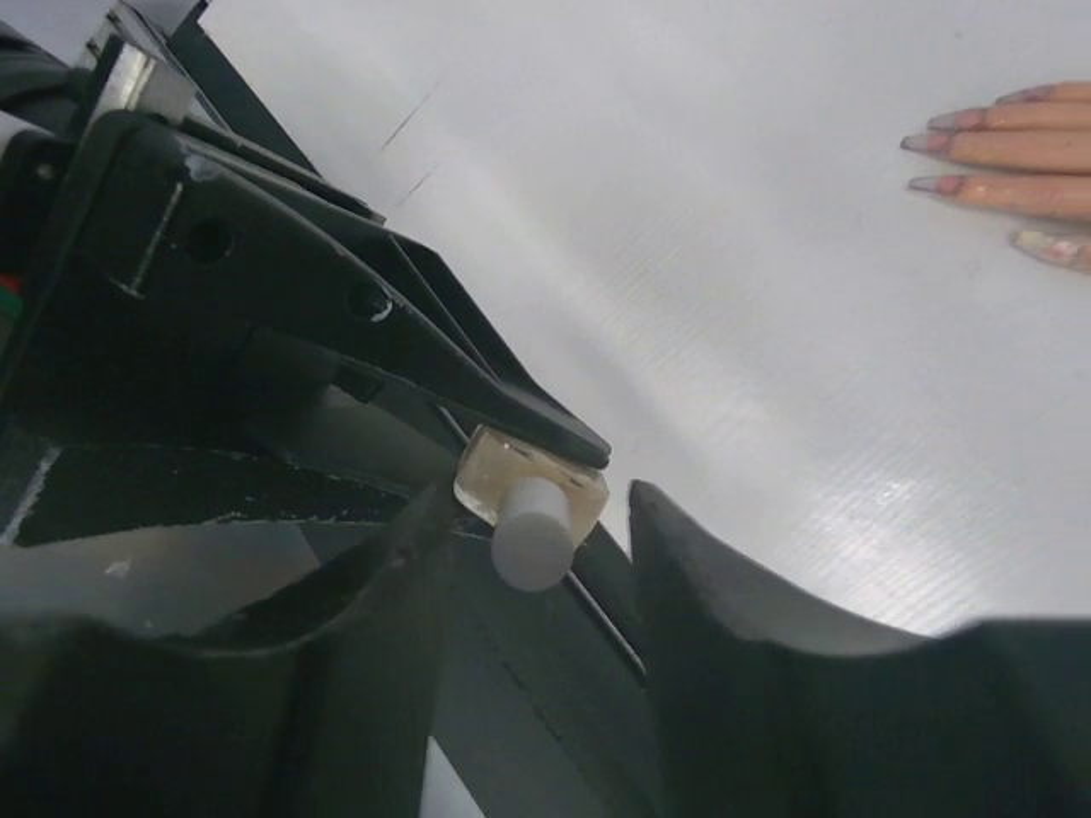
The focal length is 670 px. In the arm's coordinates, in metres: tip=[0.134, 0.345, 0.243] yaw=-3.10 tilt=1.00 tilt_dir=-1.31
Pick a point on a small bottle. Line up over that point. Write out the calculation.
Small bottle: pixel (542, 501)
Spot straight below the gripper: (541, 496)
Error right in the picture ≈ 0.004 m
Error up in the picture ≈ -0.001 m
Picture right, in the arm's axes = (cos(yaw), sin(yaw)) = (cos(-3.10), sin(-3.10)) = (-0.999, -0.042)
Picture up, in the arm's axes = (-sin(yaw), cos(yaw)) = (0.042, -0.999)
Move = error right · picture right + error up · picture up = 0.004 · (-0.999, -0.042) + (-0.001) · (0.042, -0.999) = (-0.004, 0.001) m
Target = tip + move = (0.134, 0.345) + (-0.004, 0.001) = (0.130, 0.346) m
Length of the move = √((-0.004)² + 0.001²) = 0.004 m
Lined up before the move (within 0.02 m)? 0.004 < 0.02, so yes
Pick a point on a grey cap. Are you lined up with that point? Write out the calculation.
Grey cap: pixel (532, 537)
Spot straight below the gripper: (541, 496)
Error right in the picture ≈ 0.004 m
Error up in the picture ≈ -0.008 m
Picture right, in the arm's axes = (cos(yaw), sin(yaw)) = (cos(-3.10), sin(-3.10)) = (-0.999, -0.042)
Picture up, in the arm's axes = (-sin(yaw), cos(yaw)) = (0.042, -0.999)
Move = error right · picture right + error up · picture up = 0.004 · (-0.999, -0.042) + (-0.008) · (0.042, -0.999) = (-0.004, 0.008) m
Target = tip + move = (0.134, 0.345) + (-0.004, 0.008) = (0.130, 0.353) m
Length of the move = √((-0.004)² + 0.008²) = 0.009 m
Lined up (within 0.02 m)? 0.009 < 0.02, so yes
